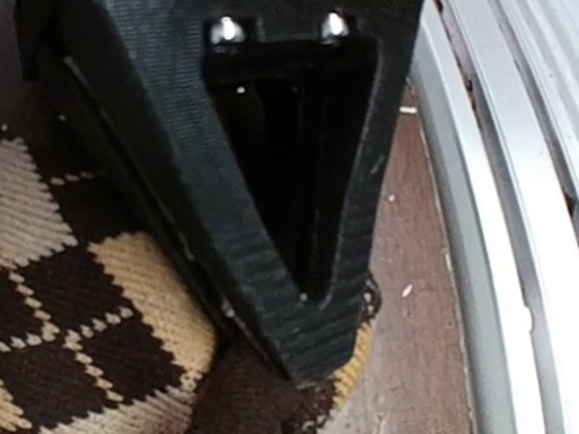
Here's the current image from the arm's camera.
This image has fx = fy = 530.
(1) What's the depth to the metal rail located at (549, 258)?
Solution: approximately 15.0 centimetres
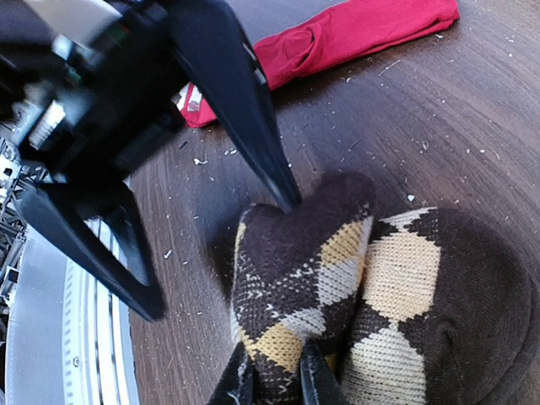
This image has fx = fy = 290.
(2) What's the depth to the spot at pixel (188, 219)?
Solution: approximately 18.9 centimetres
